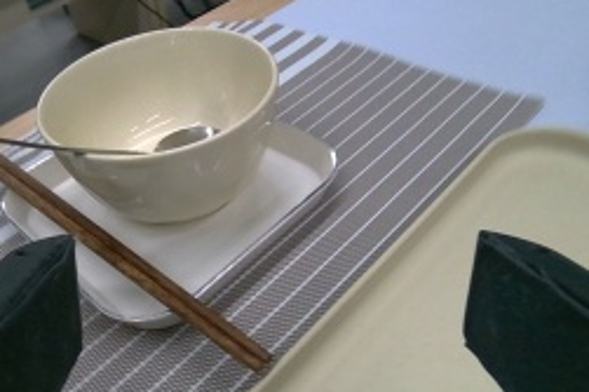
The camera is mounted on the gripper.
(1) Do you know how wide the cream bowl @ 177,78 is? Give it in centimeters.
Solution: Somewhere near 11.0 cm.
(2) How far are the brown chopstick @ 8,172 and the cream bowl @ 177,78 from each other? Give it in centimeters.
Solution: approx 11.3 cm
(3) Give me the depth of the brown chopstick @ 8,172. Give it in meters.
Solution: I'd say 0.295 m.
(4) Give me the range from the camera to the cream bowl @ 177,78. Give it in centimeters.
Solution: That's 30.0 cm.
